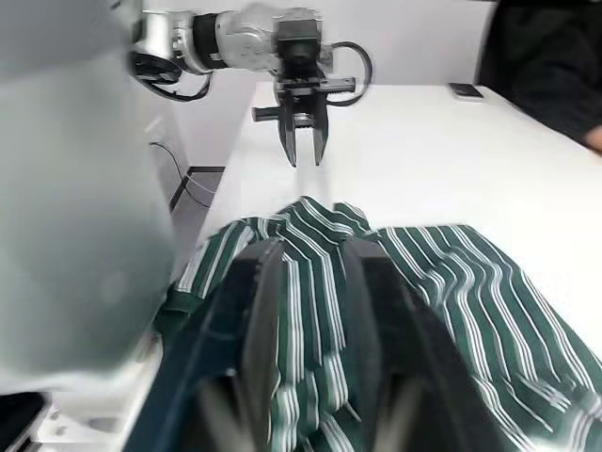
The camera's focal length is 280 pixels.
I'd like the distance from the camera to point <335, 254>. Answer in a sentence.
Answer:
From where the picture was taken, point <335, 254> is about 32.9 cm away.
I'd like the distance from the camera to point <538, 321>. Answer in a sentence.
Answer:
From where the picture was taken, point <538, 321> is about 26.2 cm away.
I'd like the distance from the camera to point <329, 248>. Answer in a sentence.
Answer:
From where the picture was taken, point <329, 248> is about 33.7 cm away.
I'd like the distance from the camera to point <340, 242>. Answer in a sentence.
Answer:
From where the picture was taken, point <340, 242> is about 34.4 cm away.
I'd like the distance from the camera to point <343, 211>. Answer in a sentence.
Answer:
From where the picture was taken, point <343, 211> is about 39.3 cm away.
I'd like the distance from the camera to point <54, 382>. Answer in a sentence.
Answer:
From where the picture was taken, point <54, 382> is about 17.8 cm away.
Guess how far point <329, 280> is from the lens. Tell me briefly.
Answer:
Judging by eye, point <329, 280> is 30.0 cm from the camera.
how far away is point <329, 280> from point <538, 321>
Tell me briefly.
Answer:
The distance from point <538, 321> to point <329, 280> is 19.5 cm.
